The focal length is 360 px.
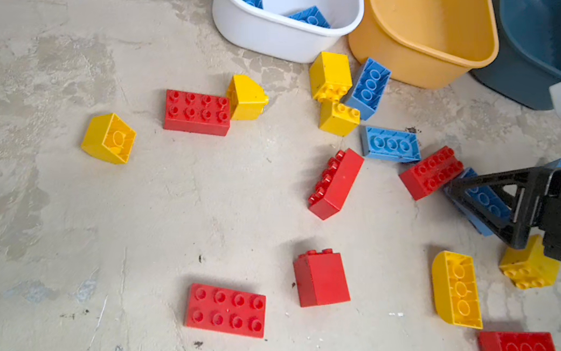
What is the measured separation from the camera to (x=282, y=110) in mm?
406

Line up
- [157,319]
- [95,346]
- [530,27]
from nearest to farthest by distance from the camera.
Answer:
[95,346] → [157,319] → [530,27]

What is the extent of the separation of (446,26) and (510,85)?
4.26 inches

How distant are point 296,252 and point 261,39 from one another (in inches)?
8.28

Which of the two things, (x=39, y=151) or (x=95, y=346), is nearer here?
(x=95, y=346)

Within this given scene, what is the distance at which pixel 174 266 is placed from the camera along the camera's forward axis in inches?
11.87

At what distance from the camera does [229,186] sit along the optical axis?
34.8cm

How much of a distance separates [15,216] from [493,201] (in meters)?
0.470

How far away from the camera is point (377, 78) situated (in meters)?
0.444

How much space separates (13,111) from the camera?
29.2 centimetres

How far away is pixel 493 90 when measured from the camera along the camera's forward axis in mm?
543

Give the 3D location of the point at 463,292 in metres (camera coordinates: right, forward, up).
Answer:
(0.168, 0.382, -0.104)

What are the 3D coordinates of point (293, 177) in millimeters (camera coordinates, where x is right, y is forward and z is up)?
(10, 381, -1)

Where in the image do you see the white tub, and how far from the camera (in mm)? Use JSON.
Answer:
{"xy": [275, 42], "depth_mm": 395}

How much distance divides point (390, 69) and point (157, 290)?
35.5cm

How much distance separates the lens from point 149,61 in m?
0.364

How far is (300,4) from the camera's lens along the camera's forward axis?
18.63 inches

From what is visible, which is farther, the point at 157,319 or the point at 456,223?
the point at 456,223
